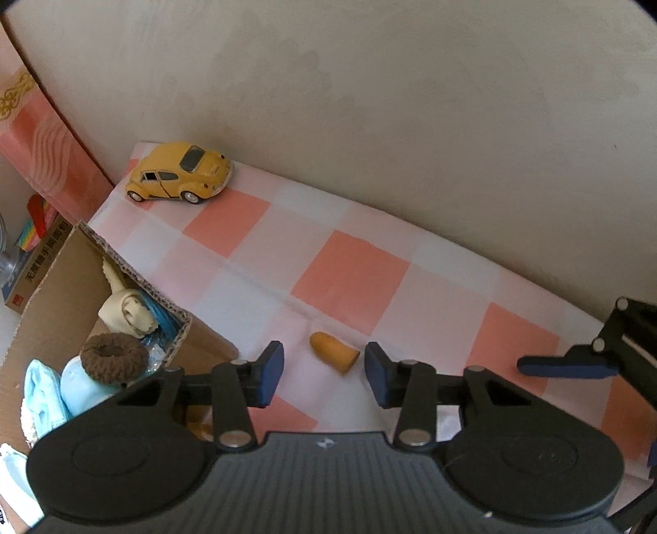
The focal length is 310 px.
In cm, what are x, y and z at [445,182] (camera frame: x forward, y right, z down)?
(16.4, 7.1, -5.5)

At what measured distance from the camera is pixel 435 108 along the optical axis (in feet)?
0.42

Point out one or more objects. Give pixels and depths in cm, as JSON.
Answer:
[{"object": "checked worktop", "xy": [353, 271], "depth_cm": 19.3}, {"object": "cardboard box", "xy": [123, 296], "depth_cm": 16.0}]

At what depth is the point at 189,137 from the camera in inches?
10.46

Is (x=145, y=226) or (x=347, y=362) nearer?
(x=347, y=362)

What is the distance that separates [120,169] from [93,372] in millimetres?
520

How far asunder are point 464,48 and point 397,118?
5.8 centimetres

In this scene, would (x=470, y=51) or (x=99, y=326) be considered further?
(x=99, y=326)

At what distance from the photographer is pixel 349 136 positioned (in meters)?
0.17

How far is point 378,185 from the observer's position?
19.8cm

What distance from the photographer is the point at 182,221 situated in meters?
0.23

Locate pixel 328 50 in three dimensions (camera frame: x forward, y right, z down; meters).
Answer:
(0.126, 0.002, -0.116)

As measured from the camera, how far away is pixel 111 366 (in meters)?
0.13

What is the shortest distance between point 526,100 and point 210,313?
0.21 metres

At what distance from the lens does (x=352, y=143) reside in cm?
17.9

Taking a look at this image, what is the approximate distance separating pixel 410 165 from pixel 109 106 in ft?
1.29

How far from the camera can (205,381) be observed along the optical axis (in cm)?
9.2

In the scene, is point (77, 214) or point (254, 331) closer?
point (254, 331)
